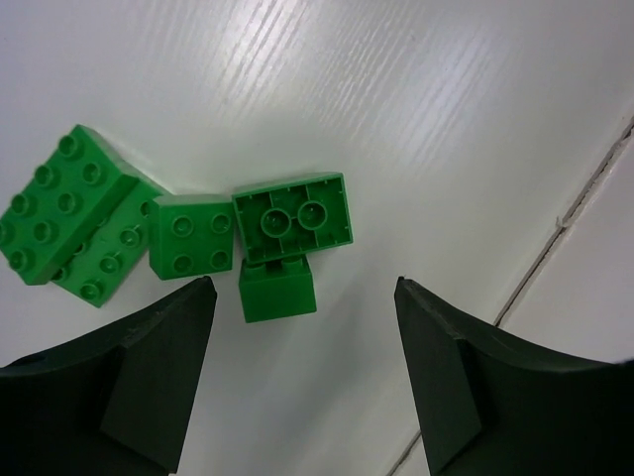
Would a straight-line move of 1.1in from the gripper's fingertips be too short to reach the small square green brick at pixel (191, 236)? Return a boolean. true
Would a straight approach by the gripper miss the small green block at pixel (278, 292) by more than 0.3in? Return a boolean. true
